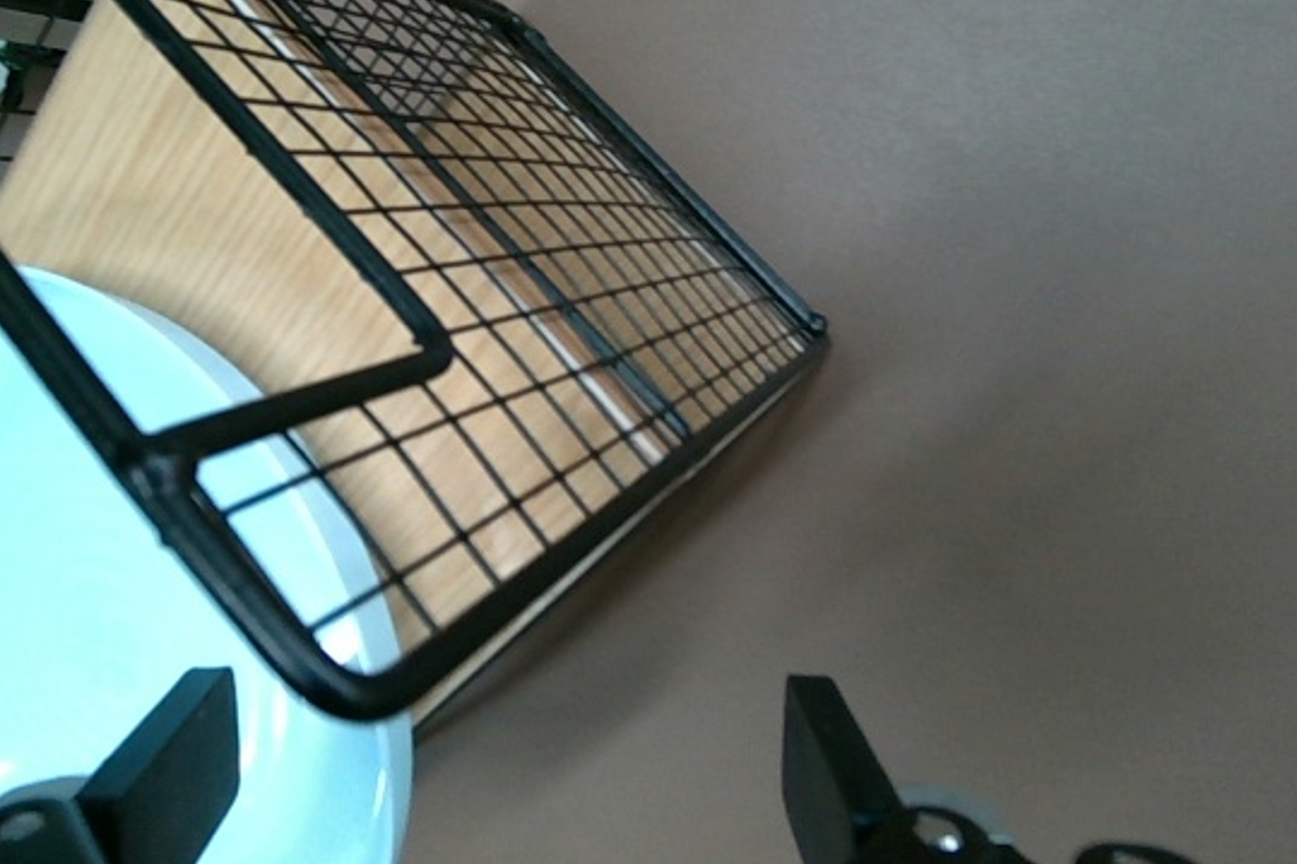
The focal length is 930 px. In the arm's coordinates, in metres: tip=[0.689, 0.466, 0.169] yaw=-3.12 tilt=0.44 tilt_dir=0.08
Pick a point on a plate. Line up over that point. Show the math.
Plate: pixel (1, 612)
Going straight down, the gripper lands at: (757, 464)
Gap right in the image ~ -0.147 m
Gap up in the image ~ -0.011 m
Image right, in the arm's axes = (cos(yaw), sin(yaw)) = (cos(-3.12), sin(-3.12)) = (-1.000, -0.022)
Image up, in the arm's axes = (-sin(yaw), cos(yaw)) = (0.022, -1.000)
Move = gap right * image right + gap up * image up = -0.147 * (-1.000, -0.022) + (-0.011) * (0.022, -1.000) = (0.147, 0.014) m
Target = tip + move = (0.689, 0.466) + (0.147, 0.014) = (0.836, 0.480) m
Length of the move = sqrt(0.147**2 + 0.014**2) = 0.148 m
Lined up already (within 0.02 m)? 0.148 >= 0.02, so no
